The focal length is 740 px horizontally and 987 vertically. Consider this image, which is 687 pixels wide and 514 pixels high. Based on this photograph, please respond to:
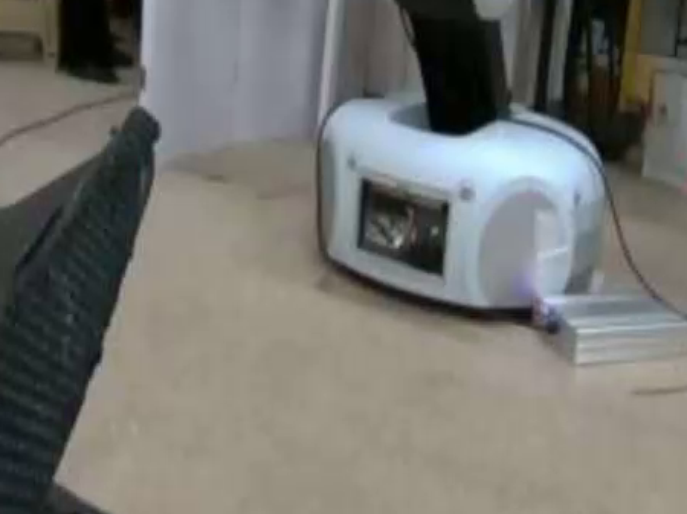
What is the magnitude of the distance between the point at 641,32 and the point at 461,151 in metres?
2.434

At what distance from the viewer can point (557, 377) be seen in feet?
3.624

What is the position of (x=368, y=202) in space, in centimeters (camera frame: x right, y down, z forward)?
(4.5, -7.1, 126.6)

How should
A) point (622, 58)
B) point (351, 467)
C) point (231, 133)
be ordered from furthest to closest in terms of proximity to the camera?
point (622, 58) > point (231, 133) > point (351, 467)

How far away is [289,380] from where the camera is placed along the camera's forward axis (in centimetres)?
104.1

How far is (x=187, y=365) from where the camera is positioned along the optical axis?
1.054m

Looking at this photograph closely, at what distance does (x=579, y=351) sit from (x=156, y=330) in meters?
0.636

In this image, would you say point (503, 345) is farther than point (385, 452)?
Yes

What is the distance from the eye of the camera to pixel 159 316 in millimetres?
1174

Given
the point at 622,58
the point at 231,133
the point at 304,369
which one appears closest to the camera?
the point at 304,369

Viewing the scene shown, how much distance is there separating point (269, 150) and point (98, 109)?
0.587m

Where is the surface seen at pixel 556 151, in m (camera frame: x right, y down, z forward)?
(0.360, -0.132, 1.222)

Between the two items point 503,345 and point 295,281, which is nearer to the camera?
point 503,345

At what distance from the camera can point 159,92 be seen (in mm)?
1802

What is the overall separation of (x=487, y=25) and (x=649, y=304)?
0.452 metres

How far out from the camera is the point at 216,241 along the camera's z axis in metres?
1.454

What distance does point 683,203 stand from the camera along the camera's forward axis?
2.039 m

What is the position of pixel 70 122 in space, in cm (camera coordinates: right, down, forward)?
(-74.6, -28.2, 212.3)

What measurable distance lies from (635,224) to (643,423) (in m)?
0.901

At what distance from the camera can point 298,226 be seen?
1560 millimetres

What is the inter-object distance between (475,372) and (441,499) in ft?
0.909

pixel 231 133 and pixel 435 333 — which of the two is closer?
pixel 435 333

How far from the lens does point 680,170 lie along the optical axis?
212.5cm
